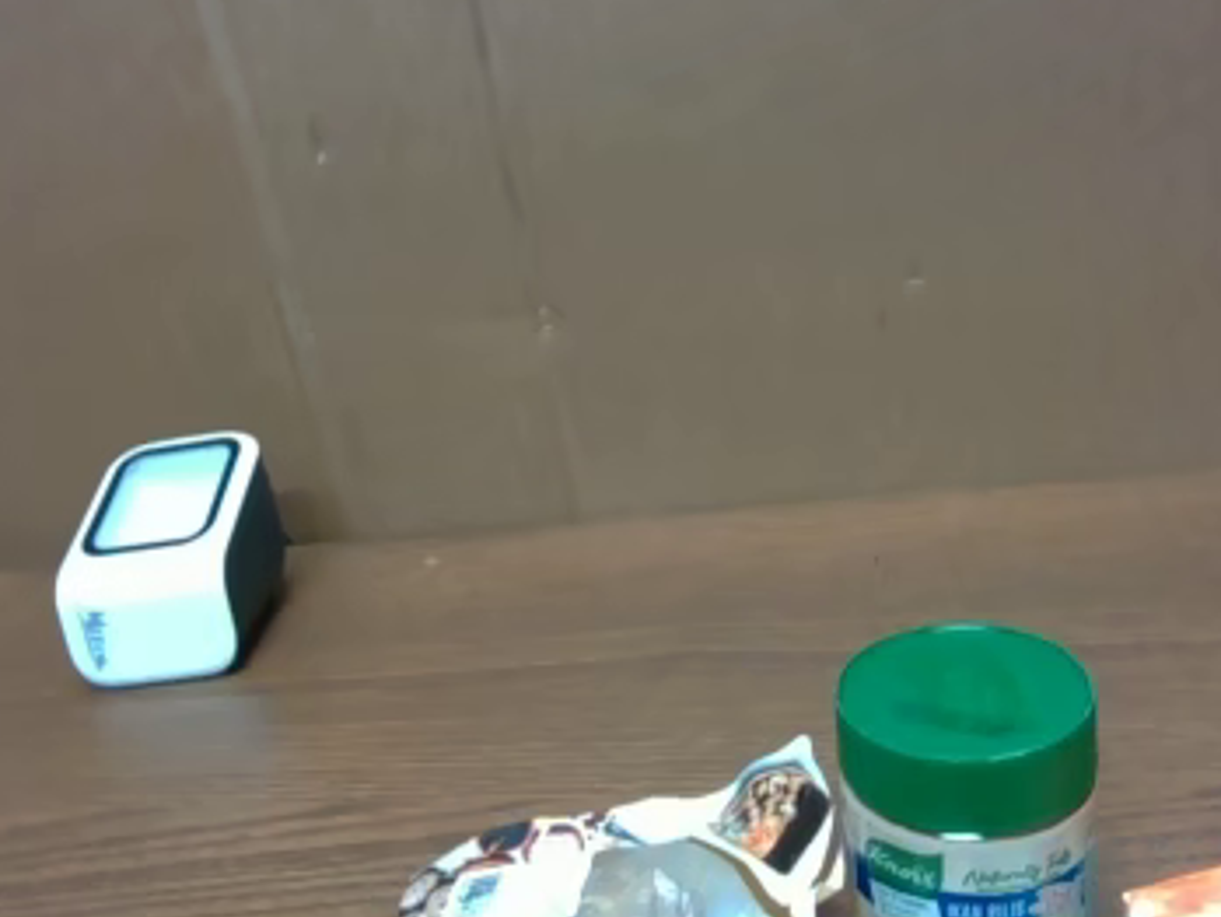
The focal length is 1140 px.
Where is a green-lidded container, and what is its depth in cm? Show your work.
Location: (963, 694)
Edges: (844, 812), (1089, 812)
Size in pixels = 1089 - 844 = 245 px
Real size ~ 6.0 cm
Depth = focal length * real size / size in pixels = 1140 * 6.0 / 245 = 27.9 cm
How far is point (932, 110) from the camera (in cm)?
52.5
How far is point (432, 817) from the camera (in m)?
0.43
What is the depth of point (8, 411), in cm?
71.6
